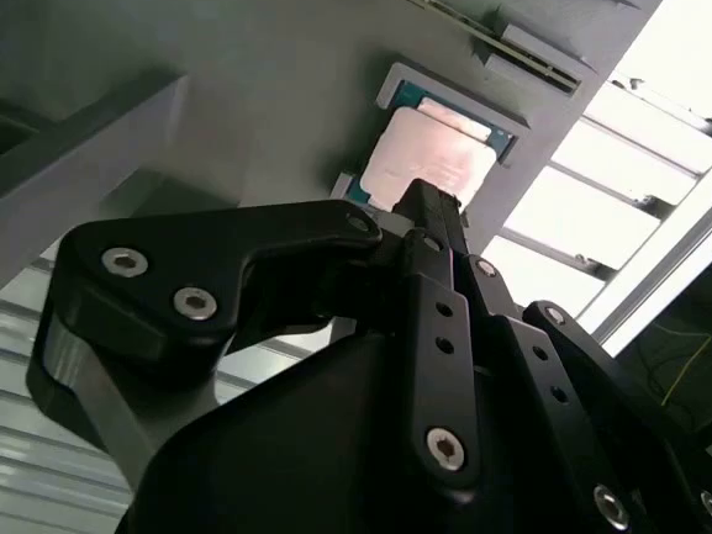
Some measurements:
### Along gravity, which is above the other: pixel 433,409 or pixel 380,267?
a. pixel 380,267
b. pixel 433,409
b

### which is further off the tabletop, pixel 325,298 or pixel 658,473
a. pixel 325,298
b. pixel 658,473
b

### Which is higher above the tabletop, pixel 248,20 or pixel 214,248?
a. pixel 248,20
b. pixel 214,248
b

